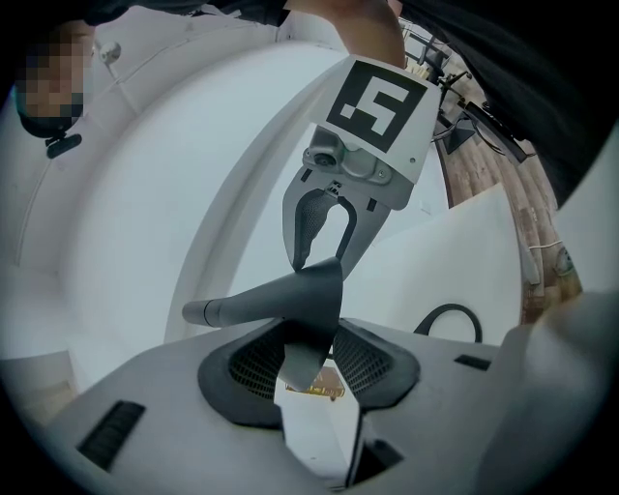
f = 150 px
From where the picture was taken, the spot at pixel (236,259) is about 61.2 cm away.
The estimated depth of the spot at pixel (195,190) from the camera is 48.0 cm.
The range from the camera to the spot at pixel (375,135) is 8.1 cm.
